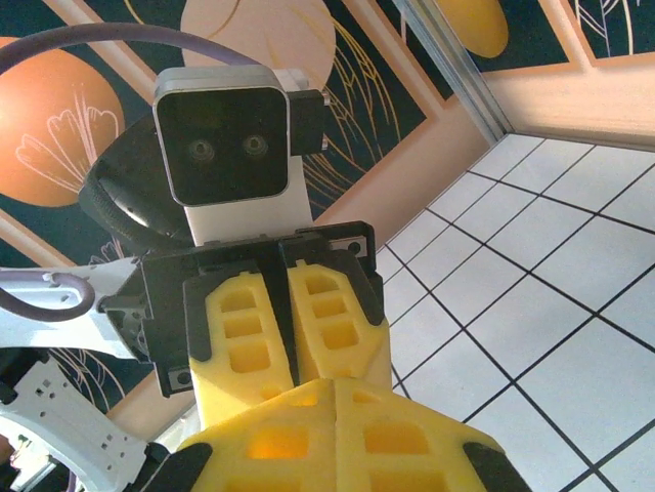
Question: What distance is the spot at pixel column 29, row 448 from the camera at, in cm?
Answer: 44.0 centimetres.

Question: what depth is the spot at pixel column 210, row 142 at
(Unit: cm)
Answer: 14.1 centimetres.

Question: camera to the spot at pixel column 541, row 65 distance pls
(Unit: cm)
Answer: 55.7 centimetres.

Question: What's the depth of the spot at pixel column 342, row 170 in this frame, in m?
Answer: 0.760 metres.

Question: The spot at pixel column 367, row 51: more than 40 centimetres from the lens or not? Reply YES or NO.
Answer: YES.

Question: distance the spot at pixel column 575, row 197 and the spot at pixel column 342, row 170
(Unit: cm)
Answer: 39.2 centimetres.

